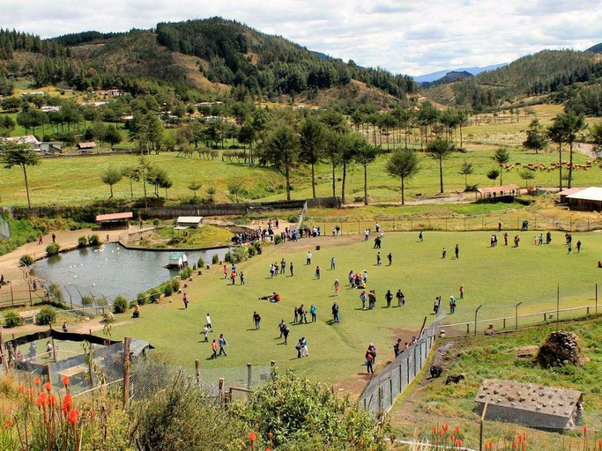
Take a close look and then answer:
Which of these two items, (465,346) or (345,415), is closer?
(345,415)

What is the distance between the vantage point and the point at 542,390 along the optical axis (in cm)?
2160

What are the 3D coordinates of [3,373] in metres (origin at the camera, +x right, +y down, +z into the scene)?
(-8.64, 4.29, 18.58)

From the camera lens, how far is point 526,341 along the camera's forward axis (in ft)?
100

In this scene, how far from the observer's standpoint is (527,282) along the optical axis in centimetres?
3999

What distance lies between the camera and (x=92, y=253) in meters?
60.0

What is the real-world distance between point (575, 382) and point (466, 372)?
168 inches

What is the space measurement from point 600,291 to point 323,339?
1763 cm

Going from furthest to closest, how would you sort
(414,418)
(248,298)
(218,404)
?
(248,298) > (414,418) > (218,404)

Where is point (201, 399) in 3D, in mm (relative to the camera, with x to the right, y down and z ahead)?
(-2045, 3576, 13081)

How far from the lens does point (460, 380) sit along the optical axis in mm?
25992

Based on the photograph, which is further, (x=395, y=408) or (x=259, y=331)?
(x=259, y=331)

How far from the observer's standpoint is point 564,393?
21.2 metres

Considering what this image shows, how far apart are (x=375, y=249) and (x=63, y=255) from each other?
29.1m

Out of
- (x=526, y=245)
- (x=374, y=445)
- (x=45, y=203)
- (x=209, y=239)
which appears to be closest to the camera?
(x=374, y=445)

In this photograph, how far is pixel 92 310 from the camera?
3981cm

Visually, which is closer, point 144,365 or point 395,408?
point 144,365

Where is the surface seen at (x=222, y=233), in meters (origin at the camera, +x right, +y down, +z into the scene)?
(-7.69, 0.82, 62.47)

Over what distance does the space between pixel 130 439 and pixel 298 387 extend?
13.3 ft

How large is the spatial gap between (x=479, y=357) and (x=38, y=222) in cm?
5455

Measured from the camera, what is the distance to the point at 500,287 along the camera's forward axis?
3934 centimetres

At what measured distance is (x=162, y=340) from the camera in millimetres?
33025

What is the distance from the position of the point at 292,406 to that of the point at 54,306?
108 feet
